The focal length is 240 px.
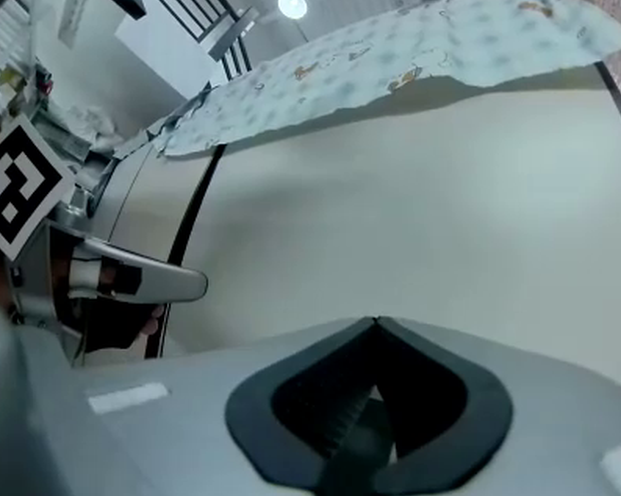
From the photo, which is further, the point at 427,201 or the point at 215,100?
the point at 215,100

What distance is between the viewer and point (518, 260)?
18.0 cm

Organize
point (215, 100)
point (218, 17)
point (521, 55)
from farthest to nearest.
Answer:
point (218, 17) > point (215, 100) > point (521, 55)

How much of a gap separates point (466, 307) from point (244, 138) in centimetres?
63.1

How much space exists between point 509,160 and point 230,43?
3726mm

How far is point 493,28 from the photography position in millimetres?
223

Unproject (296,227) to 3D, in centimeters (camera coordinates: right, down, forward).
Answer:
(-2.3, -3.2, 38.6)

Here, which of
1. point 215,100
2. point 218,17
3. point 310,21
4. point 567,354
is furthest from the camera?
point 310,21

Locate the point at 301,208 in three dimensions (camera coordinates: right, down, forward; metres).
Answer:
(-0.017, -0.063, 0.391)

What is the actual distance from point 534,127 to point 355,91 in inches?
12.31

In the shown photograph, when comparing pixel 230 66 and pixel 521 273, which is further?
pixel 230 66

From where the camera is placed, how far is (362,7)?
2.406 metres

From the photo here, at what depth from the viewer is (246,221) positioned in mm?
478

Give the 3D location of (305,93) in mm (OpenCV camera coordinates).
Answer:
(-28, -356, 484)

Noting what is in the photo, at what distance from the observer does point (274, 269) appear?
39.0 centimetres

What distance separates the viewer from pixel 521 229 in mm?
182

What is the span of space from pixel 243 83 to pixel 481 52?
2.607ft

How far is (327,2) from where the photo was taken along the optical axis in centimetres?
250.6

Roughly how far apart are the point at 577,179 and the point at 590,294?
13.0cm

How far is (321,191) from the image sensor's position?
37.3cm

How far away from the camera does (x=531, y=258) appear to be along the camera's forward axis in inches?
6.76

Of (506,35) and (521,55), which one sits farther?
(506,35)

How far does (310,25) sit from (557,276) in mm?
4524
